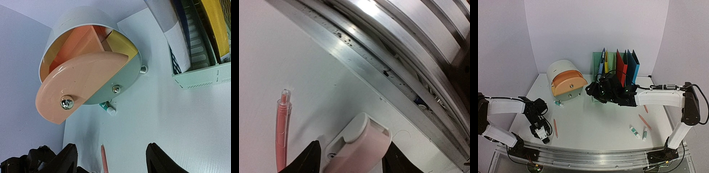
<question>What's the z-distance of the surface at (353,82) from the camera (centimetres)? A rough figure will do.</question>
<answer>9 cm</answer>
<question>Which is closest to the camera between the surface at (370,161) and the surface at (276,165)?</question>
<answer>the surface at (370,161)</answer>
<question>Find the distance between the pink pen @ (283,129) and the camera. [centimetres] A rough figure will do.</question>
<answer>11 cm</answer>
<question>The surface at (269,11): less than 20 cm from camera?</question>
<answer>yes</answer>
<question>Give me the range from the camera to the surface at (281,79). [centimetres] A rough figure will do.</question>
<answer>10 cm</answer>
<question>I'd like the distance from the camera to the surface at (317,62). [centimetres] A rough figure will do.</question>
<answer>9 cm</answer>
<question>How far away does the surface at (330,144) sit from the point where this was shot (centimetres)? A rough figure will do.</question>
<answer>10 cm</answer>
